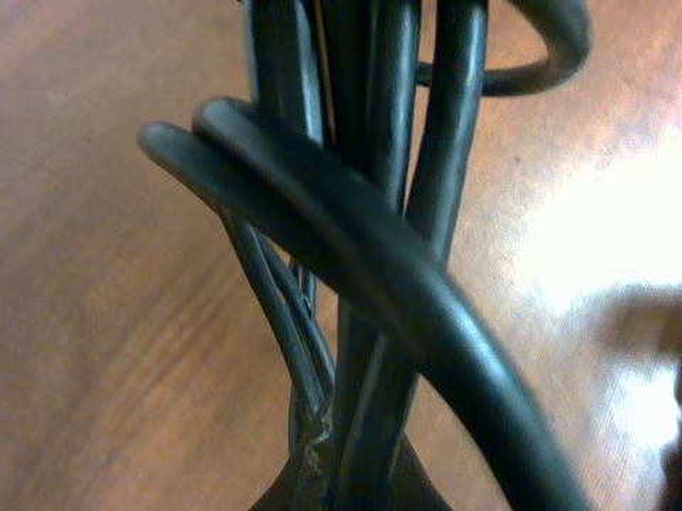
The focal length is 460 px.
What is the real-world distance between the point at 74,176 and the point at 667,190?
46.9cm

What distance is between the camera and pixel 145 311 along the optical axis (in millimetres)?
326

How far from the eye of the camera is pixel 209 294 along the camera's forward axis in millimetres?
330

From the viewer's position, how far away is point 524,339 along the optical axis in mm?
319

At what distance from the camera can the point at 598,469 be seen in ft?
0.956

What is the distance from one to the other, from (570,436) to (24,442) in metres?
0.352

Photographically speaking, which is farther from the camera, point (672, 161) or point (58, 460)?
point (672, 161)

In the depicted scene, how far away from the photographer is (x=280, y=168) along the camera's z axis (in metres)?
0.064

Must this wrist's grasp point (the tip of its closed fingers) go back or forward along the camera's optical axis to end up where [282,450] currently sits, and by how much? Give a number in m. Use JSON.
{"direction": "forward", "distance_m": 0.201}

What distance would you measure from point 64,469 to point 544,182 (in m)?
0.392

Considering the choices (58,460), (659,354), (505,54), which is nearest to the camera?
(58,460)

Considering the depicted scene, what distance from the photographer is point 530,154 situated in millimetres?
369

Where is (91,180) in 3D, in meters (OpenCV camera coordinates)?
(-0.190, -0.057, 0.360)

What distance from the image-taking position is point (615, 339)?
1.047 ft

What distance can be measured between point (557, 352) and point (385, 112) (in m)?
0.301

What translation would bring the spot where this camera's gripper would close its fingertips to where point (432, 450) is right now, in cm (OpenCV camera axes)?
(5.6, 9.3, 20.1)

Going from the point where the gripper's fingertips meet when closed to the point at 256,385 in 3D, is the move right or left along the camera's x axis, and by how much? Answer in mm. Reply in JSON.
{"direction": "left", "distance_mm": 60}

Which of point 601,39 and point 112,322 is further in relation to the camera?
point 601,39

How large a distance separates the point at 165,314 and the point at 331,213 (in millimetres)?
294

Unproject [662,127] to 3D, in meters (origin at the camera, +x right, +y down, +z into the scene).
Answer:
(0.277, -0.111, 0.379)

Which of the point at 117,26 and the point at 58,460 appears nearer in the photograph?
the point at 58,460

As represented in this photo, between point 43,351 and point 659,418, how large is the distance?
420 mm

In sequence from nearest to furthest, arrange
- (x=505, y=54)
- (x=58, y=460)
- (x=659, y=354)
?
1. (x=58, y=460)
2. (x=659, y=354)
3. (x=505, y=54)

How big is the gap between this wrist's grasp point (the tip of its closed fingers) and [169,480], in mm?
248

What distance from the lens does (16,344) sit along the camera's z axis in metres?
0.319

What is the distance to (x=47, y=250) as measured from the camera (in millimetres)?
341

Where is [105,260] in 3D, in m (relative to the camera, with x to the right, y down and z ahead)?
(-0.168, 0.004, 0.339)
